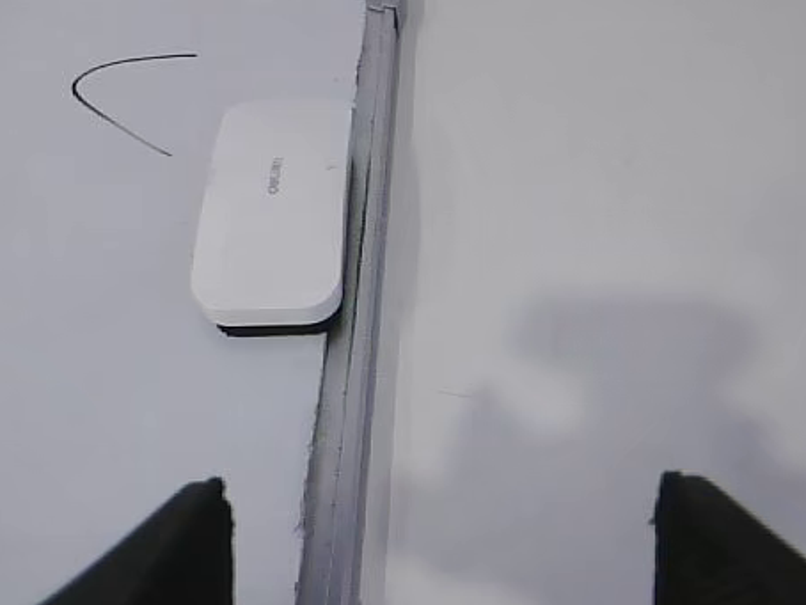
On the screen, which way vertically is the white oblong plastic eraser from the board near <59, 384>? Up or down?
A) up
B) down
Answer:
A
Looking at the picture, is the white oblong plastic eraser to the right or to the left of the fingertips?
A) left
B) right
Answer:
A
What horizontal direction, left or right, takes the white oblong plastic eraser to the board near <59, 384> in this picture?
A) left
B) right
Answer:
A
